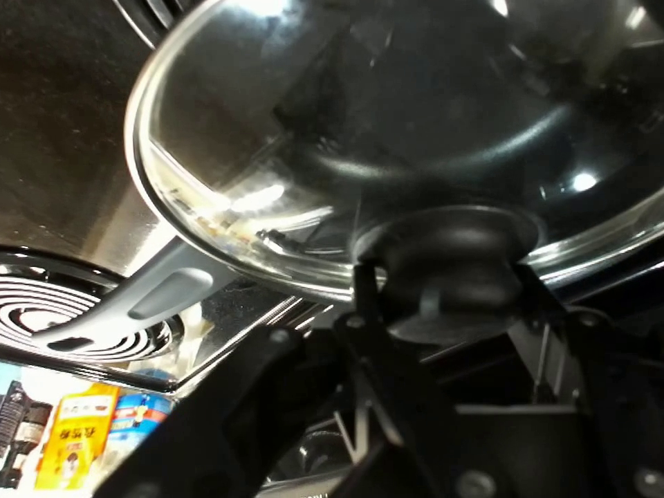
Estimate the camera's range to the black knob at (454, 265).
Its depth is about 15.5 centimeters.
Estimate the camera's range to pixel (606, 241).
Its depth is about 18.5 centimeters.
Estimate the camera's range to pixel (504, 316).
Its depth is about 15.2 centimeters.
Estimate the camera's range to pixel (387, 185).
Its depth is about 16.8 centimeters.
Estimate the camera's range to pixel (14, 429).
Its depth is about 75.3 centimeters.
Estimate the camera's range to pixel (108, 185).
Its depth is about 34.1 centimeters.
